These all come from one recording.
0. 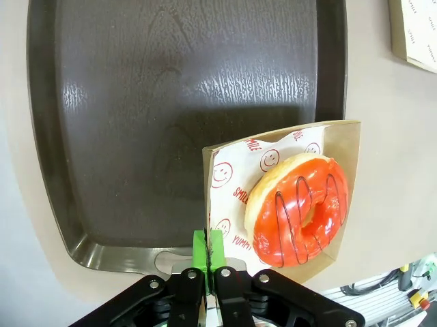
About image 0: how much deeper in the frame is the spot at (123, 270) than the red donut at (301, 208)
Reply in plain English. From the camera, the spot at (123, 270) is more distant than the red donut at (301, 208) by 9.1 centimetres.
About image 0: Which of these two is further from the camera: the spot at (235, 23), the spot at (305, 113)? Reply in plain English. Of the spot at (235, 23) and the spot at (305, 113), the more remote from the camera is the spot at (305, 113).
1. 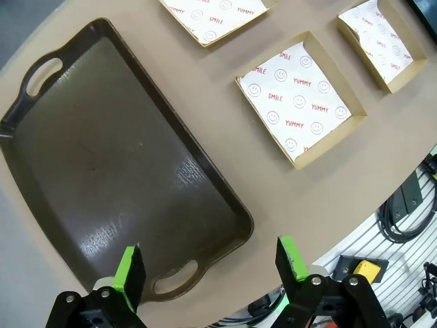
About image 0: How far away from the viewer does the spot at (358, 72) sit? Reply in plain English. The camera sees the spot at (358, 72) at a depth of 21.7 centimetres.
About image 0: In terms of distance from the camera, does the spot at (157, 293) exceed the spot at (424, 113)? No
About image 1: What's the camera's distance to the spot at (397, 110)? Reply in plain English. The distance from the camera to the spot at (397, 110) is 31.9 centimetres.
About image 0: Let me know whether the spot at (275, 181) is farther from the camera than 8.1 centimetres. Yes
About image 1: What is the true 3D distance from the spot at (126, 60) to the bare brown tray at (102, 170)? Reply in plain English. The 3D distance between the spot at (126, 60) and the bare brown tray at (102, 170) comes to 16.1 centimetres.
